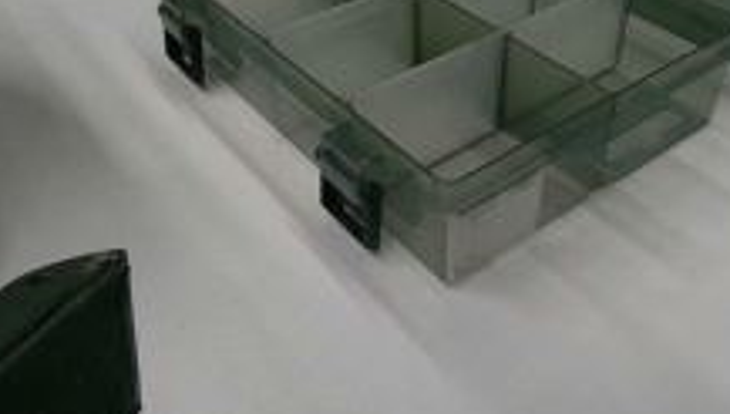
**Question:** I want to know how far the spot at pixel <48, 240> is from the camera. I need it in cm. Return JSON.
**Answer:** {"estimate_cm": 24.7}

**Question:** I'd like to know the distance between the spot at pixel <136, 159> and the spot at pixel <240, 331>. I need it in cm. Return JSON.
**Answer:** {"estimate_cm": 9.5}

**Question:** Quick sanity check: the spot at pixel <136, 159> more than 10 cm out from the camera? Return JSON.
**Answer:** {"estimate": true}

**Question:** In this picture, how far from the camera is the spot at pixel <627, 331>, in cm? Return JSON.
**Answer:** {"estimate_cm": 19.9}

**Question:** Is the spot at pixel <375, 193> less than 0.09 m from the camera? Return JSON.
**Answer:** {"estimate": false}

